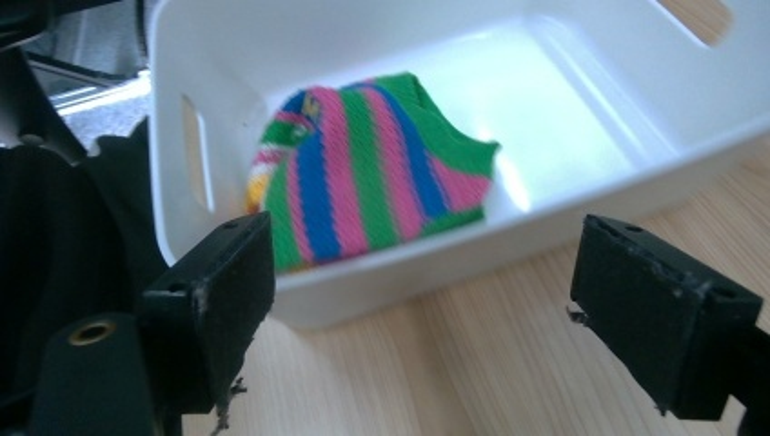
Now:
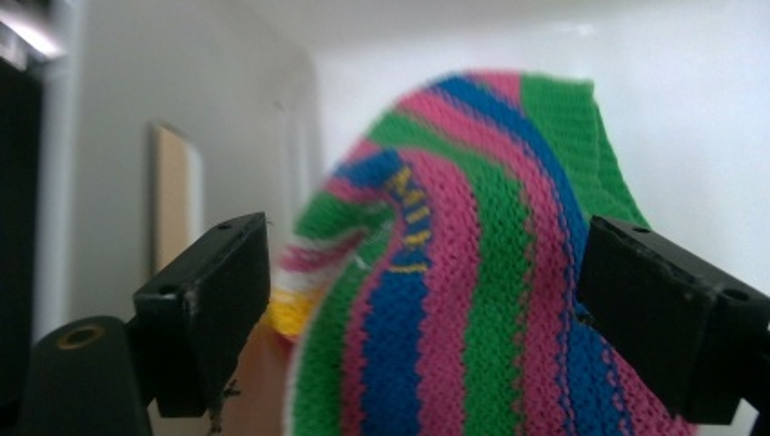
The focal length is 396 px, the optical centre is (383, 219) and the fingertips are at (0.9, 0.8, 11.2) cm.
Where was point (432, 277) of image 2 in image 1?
[326, 141]
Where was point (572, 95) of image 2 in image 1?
[400, 77]
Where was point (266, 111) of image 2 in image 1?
[239, 126]
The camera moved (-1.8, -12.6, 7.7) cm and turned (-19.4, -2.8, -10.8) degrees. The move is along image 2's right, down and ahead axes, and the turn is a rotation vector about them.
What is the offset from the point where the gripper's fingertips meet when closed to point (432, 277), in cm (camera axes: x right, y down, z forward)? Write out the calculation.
In image 1: (326, 141)
Lens distortion: small
Corrected for the turn = (326, 141) rotated by (19.4, 2.8, 10.8) degrees = (371, -22)
Disparity in y = -22 − 277 = -299 px
Pixels from centre = -22 − 219 = -241 px
Depth = (focal length × move down − pixels from centre × move ahead) ÷ disparity = (396 × (-12.6) − (-241) × 7.7) ÷ (-299) = (-4989.6 − (-1855.7)) ÷ (-299) = -3133.9 ÷ (-299) = 10.5 cm
Right of the camera = (x − centre x) × depth ÷ focal length = (432 − 383) × 10.5 ÷ 396 = 1.3 cm
Down from the camera = (y − centre y) × depth ÷ focal length = (277 − 219) × 10.5 ÷ 396 = 1.5 cm
Offset = (right, down, depth) − fingertips = (1.3, 1.5, 10.5) − (0.9, 0.8, 11.2) = (0.4, 0.7, -0.7) cm
Would the fingertips close on that exact spot? yes
